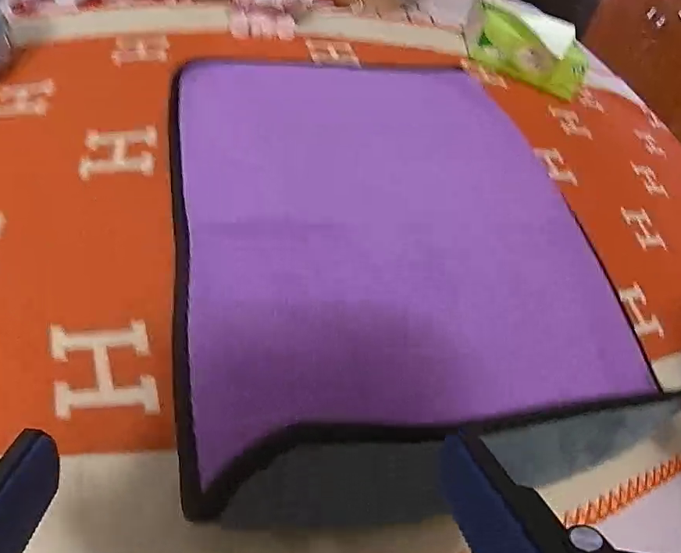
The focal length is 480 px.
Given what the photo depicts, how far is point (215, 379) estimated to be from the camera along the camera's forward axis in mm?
197

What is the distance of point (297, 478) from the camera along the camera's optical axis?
158 mm

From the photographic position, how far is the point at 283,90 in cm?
34.4

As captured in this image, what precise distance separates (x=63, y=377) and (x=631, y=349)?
333mm

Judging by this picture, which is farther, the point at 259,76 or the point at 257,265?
the point at 259,76

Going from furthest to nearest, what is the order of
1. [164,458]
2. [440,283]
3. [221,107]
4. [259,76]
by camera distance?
[259,76] → [221,107] → [440,283] → [164,458]

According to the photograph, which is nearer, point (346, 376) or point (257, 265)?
point (346, 376)

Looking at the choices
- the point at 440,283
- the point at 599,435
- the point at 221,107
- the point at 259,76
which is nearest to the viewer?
the point at 599,435

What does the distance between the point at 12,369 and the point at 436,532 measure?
202mm

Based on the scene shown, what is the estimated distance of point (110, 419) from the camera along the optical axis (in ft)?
0.581

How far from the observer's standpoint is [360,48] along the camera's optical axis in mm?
436

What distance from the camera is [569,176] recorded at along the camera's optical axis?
39.2 cm

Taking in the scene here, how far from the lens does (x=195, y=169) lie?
0.270 meters

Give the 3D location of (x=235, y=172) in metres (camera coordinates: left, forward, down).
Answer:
(0.061, 0.276, -0.062)

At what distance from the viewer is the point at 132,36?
14.57 inches

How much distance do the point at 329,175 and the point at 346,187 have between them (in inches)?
0.51

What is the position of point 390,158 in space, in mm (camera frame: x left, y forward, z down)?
(-36, 322, -80)

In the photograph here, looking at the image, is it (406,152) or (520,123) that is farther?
(520,123)

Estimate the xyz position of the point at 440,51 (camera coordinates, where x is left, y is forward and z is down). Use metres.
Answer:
(-0.120, 0.484, -0.246)

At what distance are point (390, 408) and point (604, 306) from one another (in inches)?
7.24

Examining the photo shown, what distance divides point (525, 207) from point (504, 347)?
0.419 ft

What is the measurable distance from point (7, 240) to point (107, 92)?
153 millimetres

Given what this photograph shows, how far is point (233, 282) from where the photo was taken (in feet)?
0.753
